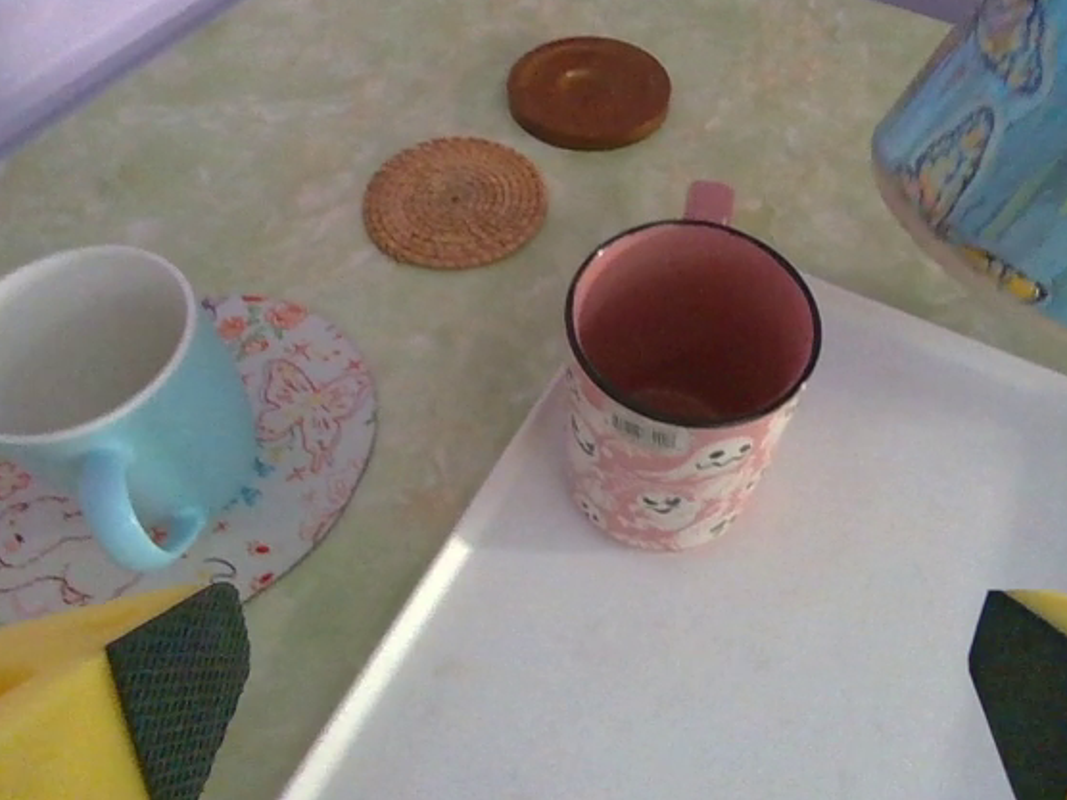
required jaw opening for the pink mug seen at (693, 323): 8.0 cm
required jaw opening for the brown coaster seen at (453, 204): 10.6 cm
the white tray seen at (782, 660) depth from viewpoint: 30.3 cm
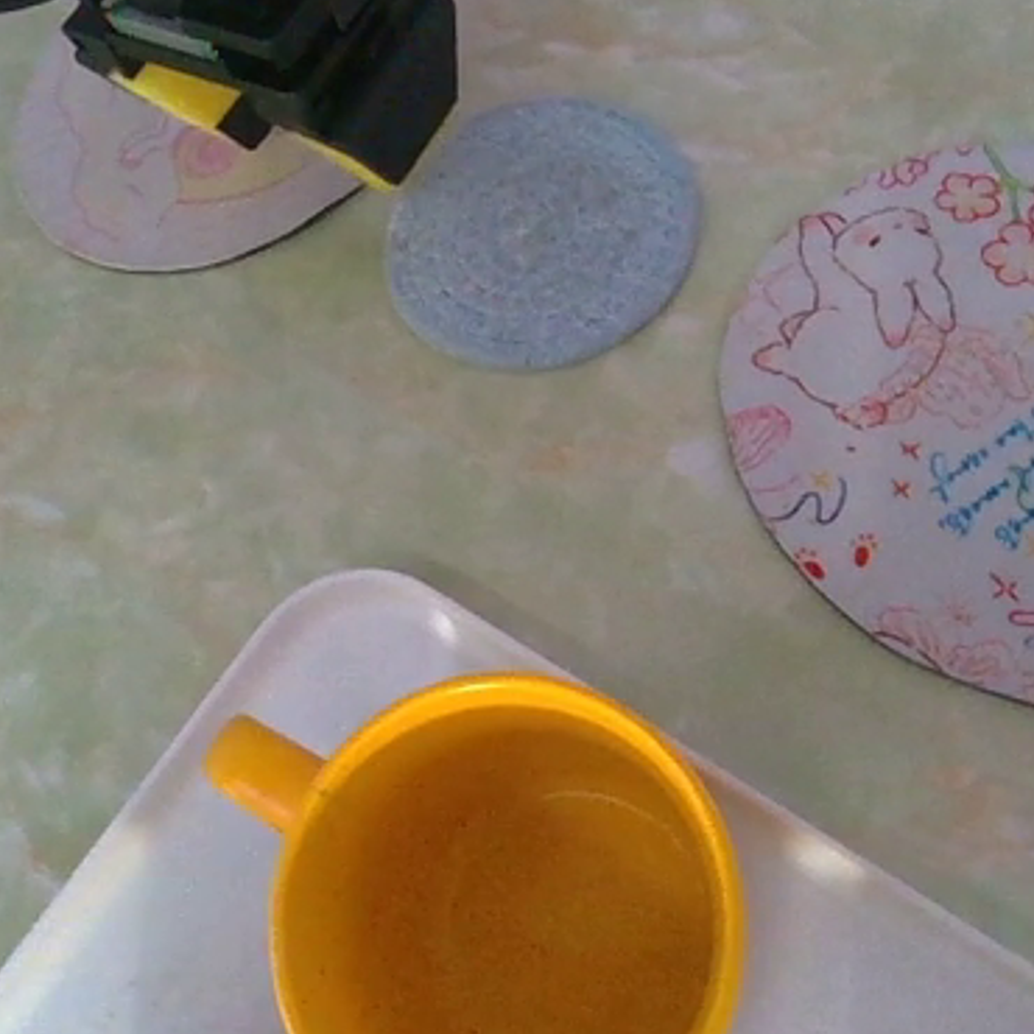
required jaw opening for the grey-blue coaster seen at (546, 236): 10.4 cm
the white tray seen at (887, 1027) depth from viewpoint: 24.5 cm
